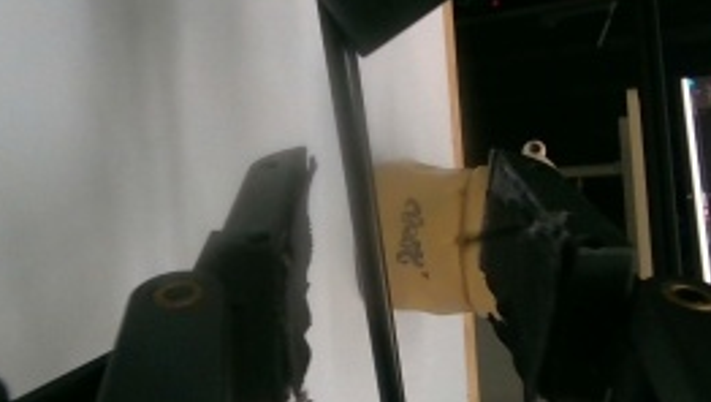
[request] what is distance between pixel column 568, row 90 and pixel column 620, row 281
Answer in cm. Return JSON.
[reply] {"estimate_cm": 217}
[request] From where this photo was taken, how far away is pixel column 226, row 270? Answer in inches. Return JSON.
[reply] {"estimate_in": 3}
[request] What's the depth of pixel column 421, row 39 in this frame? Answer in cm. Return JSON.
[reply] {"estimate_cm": 42}
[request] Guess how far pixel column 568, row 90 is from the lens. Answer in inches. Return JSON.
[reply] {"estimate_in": 82}
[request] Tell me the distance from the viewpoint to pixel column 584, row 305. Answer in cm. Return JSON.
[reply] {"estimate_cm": 8}
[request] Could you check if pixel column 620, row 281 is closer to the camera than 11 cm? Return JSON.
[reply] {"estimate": true}
